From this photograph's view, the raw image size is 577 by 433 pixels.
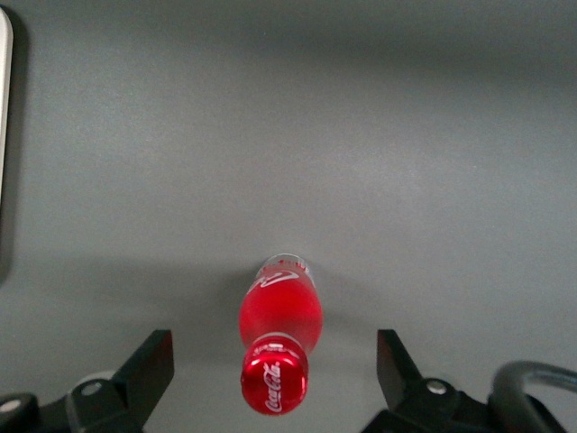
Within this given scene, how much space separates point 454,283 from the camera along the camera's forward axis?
0.322 meters

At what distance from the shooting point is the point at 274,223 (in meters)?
0.318

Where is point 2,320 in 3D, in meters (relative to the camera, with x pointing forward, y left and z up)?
(0.319, 0.269, -0.096)

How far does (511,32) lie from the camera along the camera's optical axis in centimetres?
31.4

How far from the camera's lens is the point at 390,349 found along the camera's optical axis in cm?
11.9

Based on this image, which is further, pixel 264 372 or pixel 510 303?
pixel 510 303

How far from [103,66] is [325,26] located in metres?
0.204

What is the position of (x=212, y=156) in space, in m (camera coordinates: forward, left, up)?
(0.315, 0.073, 0.055)

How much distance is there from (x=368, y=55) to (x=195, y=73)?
0.517ft

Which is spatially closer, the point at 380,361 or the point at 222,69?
the point at 380,361

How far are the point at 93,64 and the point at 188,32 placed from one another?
0.299 feet

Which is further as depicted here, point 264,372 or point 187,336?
point 187,336

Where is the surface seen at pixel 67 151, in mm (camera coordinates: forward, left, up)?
(314, 206, 60)

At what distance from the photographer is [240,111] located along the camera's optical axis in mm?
314

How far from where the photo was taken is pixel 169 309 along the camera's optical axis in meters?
0.320

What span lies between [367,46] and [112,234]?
289 millimetres

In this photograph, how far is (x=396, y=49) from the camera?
314mm

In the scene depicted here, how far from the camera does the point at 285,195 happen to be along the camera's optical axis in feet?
1.042

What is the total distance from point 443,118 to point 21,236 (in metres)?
0.402

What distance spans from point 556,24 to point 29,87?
1.583 ft

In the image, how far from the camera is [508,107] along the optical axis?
317 millimetres
